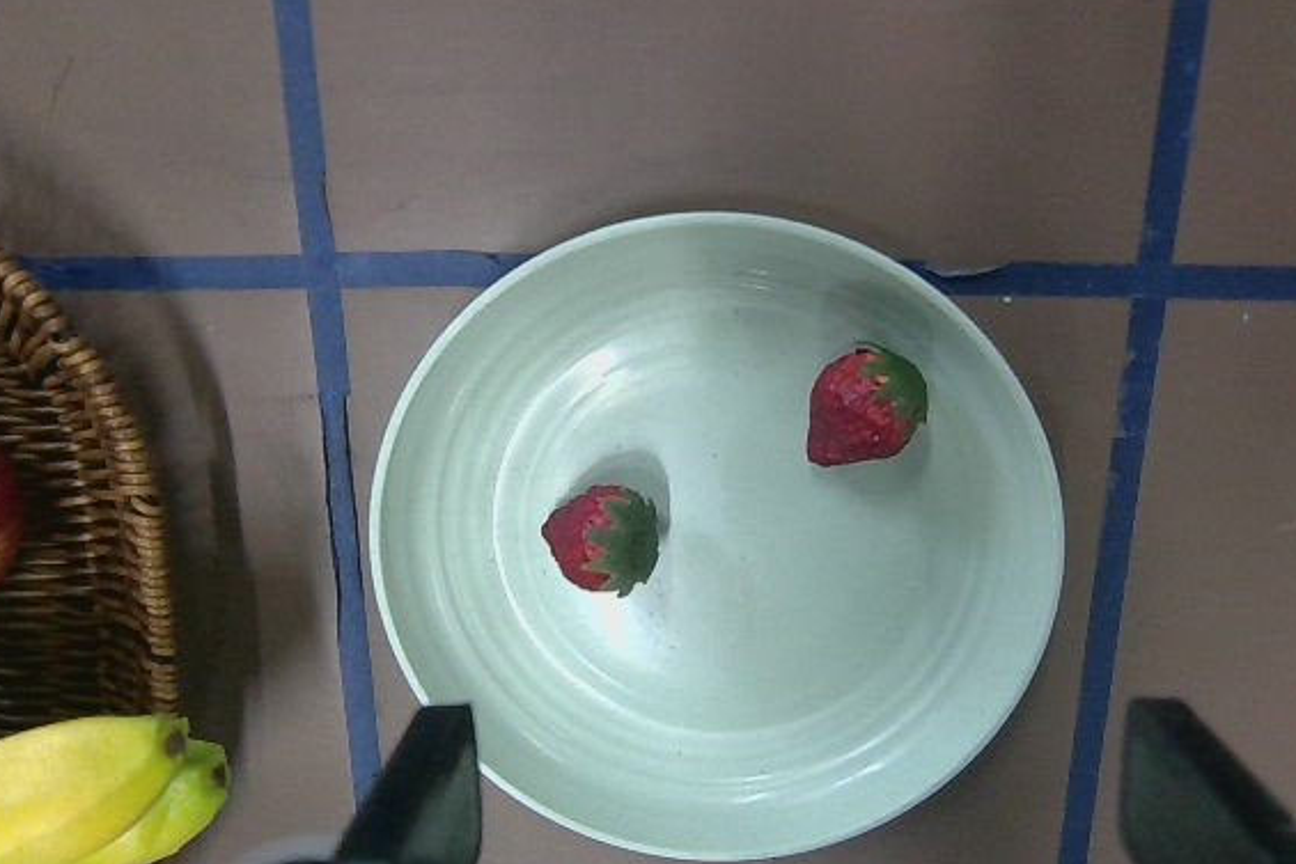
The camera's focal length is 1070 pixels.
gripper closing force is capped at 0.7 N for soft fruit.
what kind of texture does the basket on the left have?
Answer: a woven wicker texture
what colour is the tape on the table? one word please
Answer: blue
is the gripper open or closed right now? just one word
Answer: open
How far is the plate located at (932, 695) from where the picture was taken in millimeters?
Answer: 329 mm.
i need the depth for the wicker basket located at (81, 514)
I need it in millimeters.
Answer: 324 mm.
Any idea how wide the plate located at (932, 695) is in millimeters?
Answer: 196 mm.
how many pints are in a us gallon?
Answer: there are 8 pints in a us gallon.
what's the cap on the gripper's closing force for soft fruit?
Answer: the closing force is capped at 0.7 N.
